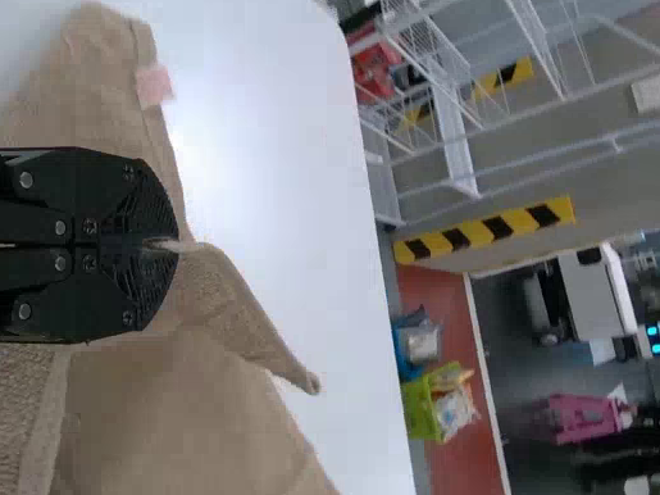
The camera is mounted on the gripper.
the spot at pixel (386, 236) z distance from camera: 231.8 cm.
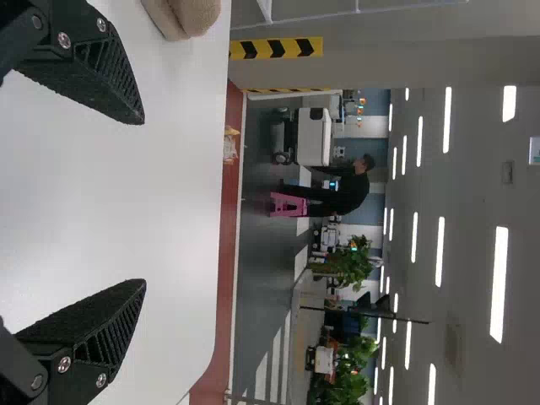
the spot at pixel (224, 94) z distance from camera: 55.9 cm.
